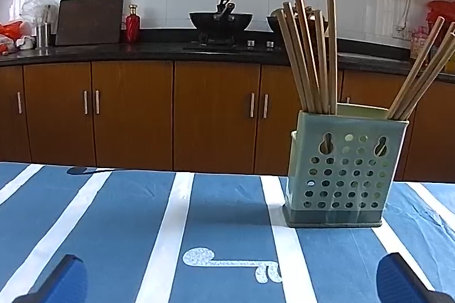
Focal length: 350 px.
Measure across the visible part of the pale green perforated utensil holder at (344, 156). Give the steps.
Real size ~ 15.5 cm
Opposite edges: (339, 226), (352, 105)
Size in pixels = sqrt((352 - 339)**2 + (226 - 105)**2) = 122 px
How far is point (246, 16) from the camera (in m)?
1.611
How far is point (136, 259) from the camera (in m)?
0.341
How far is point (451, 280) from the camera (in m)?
0.314
